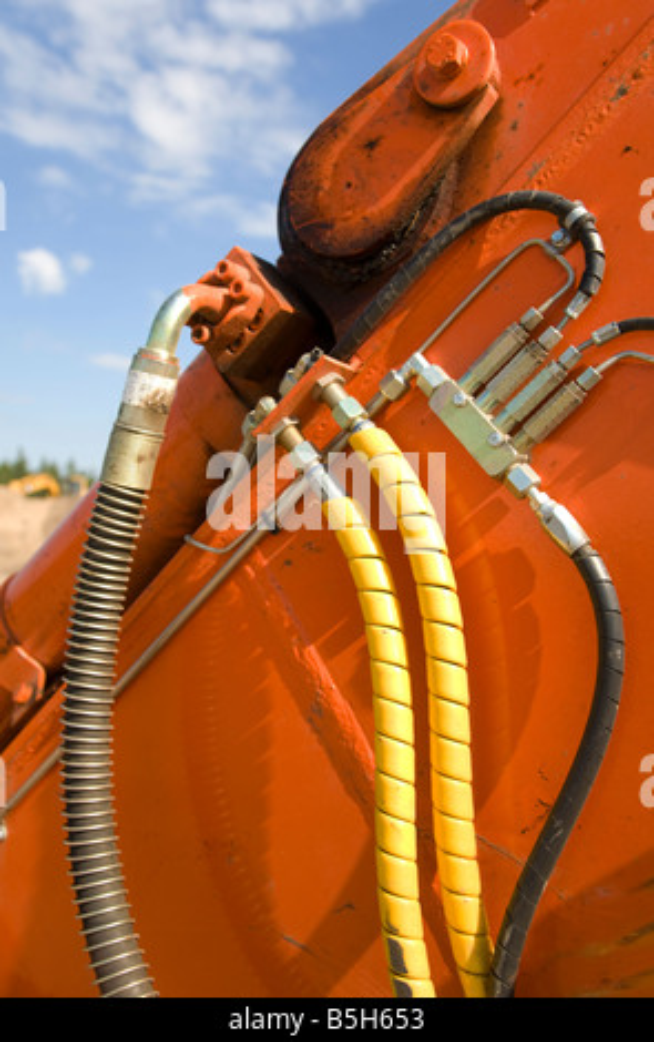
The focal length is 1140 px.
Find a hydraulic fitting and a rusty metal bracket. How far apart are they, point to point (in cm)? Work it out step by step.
Hydraulic fitting: at (140, 422), depth ~ 108.2 cm
Rusty metal bracket: at (389, 154), depth ~ 111.4 cm
Difference across the image ~ 35.6 cm
Depth difference = 111.4 - 108.2 = 3.2 cm
Straight-line distance = sqrt(difference across the image**2 + depth difference**2) = sqrt(35.6**2 + 3.2**2) = 35.7 cm
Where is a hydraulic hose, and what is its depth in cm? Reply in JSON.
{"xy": [103, 655], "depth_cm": 106.5}
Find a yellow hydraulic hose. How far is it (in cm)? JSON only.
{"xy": [440, 706], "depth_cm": 97.8}
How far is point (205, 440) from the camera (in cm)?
121.6
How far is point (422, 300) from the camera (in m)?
1.08
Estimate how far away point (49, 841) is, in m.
1.18
